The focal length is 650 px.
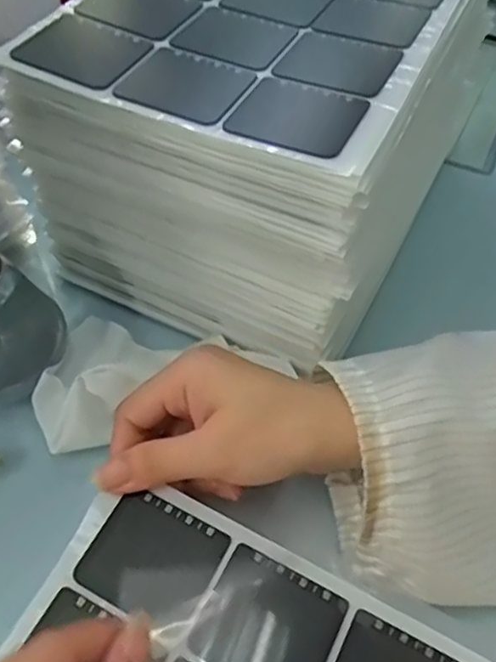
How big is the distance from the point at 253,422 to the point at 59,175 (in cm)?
18.0

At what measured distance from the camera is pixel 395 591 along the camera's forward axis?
301 mm

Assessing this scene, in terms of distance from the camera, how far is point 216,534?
30.3 cm

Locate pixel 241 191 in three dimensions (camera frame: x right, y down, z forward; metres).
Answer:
(-0.003, -0.066, 0.306)

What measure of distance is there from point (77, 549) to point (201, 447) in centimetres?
8.6

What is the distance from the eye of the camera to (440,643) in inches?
10.96

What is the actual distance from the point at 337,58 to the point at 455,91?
0.182 m

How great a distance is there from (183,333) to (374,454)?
0.175m

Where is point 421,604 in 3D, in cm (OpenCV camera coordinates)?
(7.9, 12.4, 29.6)

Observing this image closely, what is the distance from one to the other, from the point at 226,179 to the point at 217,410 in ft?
0.351

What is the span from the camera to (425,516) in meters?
0.276

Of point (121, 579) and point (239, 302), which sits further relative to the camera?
point (239, 302)

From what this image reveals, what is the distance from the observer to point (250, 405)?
0.296m

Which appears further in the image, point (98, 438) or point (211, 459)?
point (98, 438)

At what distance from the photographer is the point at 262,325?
1.204 feet

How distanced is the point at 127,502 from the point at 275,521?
7.2 cm

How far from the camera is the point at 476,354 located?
0.307m

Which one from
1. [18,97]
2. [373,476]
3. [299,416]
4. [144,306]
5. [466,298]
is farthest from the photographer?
[466,298]

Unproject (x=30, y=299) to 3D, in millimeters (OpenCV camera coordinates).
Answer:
(-129, -19, 387)

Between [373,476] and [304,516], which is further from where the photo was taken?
[304,516]

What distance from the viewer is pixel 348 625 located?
0.925 ft

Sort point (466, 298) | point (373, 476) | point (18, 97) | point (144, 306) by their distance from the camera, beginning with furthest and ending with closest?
point (466, 298)
point (144, 306)
point (18, 97)
point (373, 476)

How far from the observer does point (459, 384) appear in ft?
0.952
